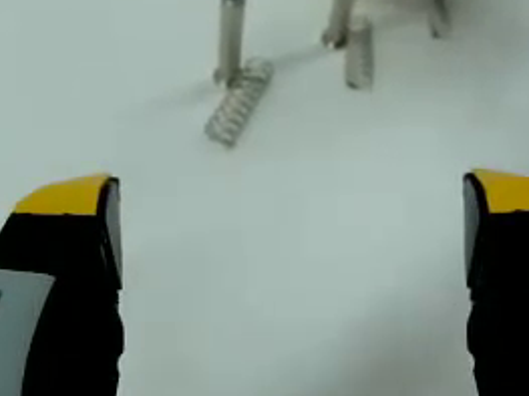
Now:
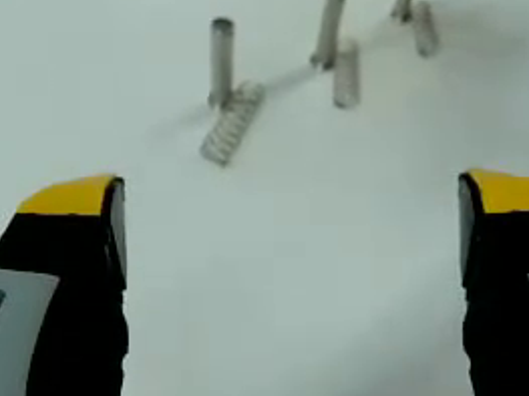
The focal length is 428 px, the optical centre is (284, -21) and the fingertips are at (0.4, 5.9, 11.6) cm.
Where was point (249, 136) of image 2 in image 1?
[257, 116]
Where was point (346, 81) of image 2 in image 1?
[359, 60]
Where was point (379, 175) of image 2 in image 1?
[390, 160]
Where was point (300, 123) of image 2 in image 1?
[309, 103]
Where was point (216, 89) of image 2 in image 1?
[222, 65]
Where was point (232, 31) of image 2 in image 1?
[243, 1]
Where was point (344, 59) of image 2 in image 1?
[357, 37]
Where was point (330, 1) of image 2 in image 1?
out of view
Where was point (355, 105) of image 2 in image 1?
[367, 86]
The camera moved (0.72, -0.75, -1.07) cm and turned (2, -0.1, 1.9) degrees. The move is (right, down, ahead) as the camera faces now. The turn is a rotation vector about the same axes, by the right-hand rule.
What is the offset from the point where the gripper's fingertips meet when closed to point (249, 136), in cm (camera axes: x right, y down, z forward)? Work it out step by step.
In image 1: (257, 116)
Lens distortion: small
With the camera's turn undone = (257, 116) rotated by (-2, 0.1, -1.9) degrees = (262, 133)
Disparity in x = 262 - 249 = 13 px
Pixels from centre = 262 - 284 = -22 px
Depth = (focal length × move right - pixels from centre × move ahead) / disparity = (428 × 0.72 - (-22) × (-1.07)) / 13 = (308.16 - 23.54) / 13 = 284.62 / 13 = 21.9 cm
Right of the camera ≈ -1.9 cm
Down from the camera ≈ 8.4 cm
From the fingertips = (right, down, depth) - fingertips = (-1.9, 8.4, 21.9) - (0.4, 5.9, 11.6) = (-2.3, 2.5, 10.3) cm
Is that point where the fingertips would close? no
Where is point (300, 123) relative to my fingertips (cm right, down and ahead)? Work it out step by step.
In image 1: (309, 103)
Lens distortion: small
With the camera's turn undone = (309, 103) rotated by (-2, 0.1, -1.9) degrees = (314, 118)
Disparity in x = 314 - 300 = 14 px
Pixels from centre = 314 - 284 = 30 px
Depth = (focal length × move right - pixels from centre × move ahead) / disparity = (428 × 0.72 - 30 × (-1.07)) / 14 = (308.16 - (-32.1)) / 14 = 340.26 / 14 = 24.3 cm
Right of the camera ≈ 0.9 cm
Down from the camera ≈ 8.6 cm
From the fingertips = (right, down, depth) - fingertips = (0.9, 8.6, 24.3) - (0.4, 5.9, 11.6) = (0.5, 2.7, 12.7) cm
Is that point where the fingertips would close? no
